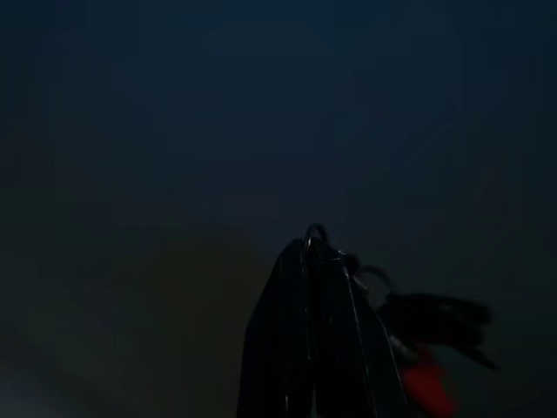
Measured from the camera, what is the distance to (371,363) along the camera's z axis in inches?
2.55

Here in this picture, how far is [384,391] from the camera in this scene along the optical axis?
0.202ft

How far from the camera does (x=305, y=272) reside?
0.089m

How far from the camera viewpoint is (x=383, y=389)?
62 mm

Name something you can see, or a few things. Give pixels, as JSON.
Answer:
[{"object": "red tag", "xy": [426, 382]}]

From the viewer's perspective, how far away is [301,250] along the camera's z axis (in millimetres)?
98

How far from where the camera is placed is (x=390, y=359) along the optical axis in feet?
0.222

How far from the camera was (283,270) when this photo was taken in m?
0.089
